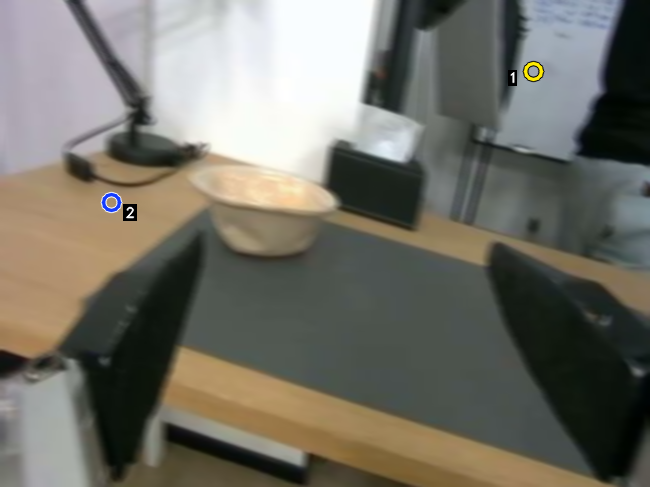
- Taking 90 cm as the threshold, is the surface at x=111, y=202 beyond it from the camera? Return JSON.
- {"estimate": false}
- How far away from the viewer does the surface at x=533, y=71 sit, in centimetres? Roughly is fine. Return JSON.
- {"estimate_cm": 249}
